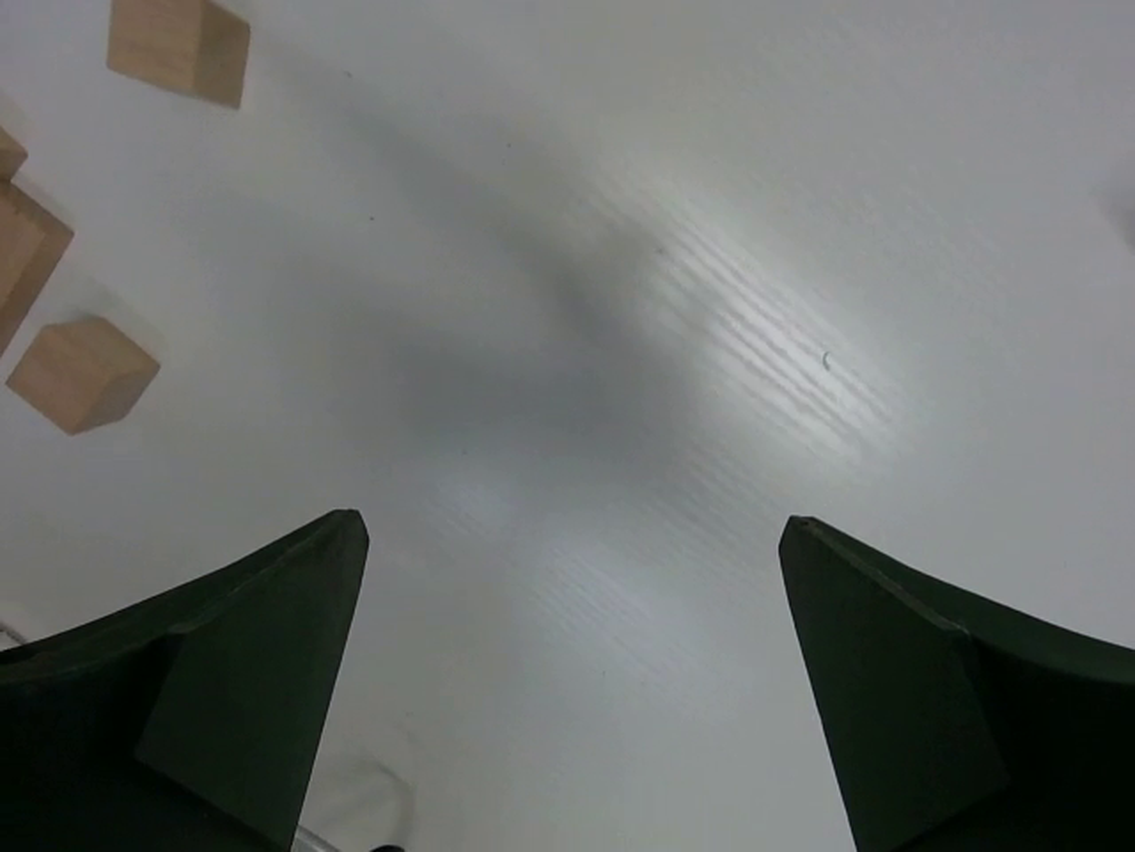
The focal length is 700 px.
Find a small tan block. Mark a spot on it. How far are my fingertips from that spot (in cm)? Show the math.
Where the fingertips would meet: pixel (567, 536), depth ≈ 14.9 cm
Small tan block: pixel (80, 373), depth ≈ 25.0 cm
Ahead = object depth − fingertip depth = 25.0 − 14.9 = 10.1 cm
Right of the fingertips ≈ -17.8 cm
Down from the fingertips ≈ -4.4 cm
Straight-line distance = √(ahead² + right² + down²) = √(10.1² + (-17.8)² + (-4.4)²) = 20.9 cm
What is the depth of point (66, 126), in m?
0.257
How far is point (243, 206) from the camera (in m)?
0.260
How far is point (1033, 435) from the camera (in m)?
0.264
